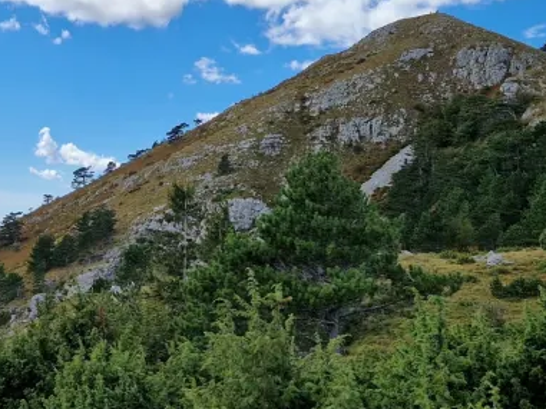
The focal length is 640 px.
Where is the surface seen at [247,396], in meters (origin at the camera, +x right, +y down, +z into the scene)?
(-0.31, 1.98, 6.85)

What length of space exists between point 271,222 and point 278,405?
1440cm

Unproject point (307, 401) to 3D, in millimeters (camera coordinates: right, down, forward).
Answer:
(317, 2087, 7165)

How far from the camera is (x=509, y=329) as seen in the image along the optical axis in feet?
33.1

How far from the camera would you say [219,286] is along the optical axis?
2091 centimetres

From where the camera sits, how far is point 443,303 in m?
9.84

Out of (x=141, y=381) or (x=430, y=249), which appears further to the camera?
(x=430, y=249)

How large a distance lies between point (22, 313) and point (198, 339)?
176 feet

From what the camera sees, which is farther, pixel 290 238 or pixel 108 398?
pixel 290 238

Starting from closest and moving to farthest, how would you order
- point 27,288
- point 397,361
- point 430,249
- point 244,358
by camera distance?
point 244,358, point 397,361, point 430,249, point 27,288

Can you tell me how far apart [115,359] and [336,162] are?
38.6 ft

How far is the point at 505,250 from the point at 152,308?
3298 cm

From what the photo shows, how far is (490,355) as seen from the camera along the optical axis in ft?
30.3

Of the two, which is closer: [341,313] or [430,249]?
[341,313]

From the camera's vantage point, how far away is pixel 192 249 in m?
36.0

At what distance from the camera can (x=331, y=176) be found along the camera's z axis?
21936 mm

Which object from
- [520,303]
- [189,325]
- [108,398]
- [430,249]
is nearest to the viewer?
[108,398]

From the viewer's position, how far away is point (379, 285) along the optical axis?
22.0m

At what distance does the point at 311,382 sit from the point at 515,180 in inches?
2370

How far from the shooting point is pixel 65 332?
1627 centimetres

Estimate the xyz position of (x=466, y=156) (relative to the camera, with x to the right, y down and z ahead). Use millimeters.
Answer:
(21740, -5695, 77638)

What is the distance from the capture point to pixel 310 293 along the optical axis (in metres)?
20.1

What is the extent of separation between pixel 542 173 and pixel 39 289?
53470 millimetres
